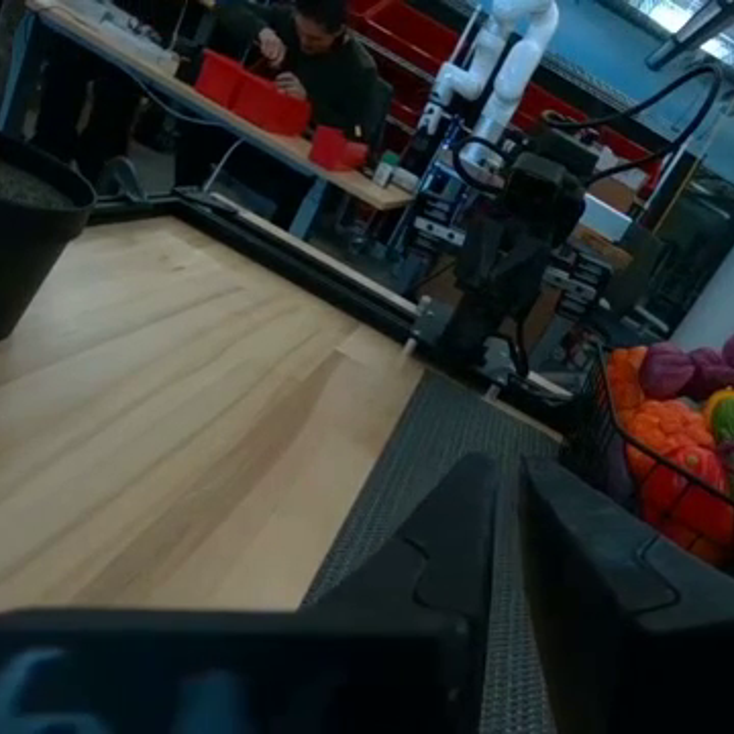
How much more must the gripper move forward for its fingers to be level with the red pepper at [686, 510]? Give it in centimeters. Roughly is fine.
32 centimeters.
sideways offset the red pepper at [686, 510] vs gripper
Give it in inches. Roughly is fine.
Right by 6 inches.
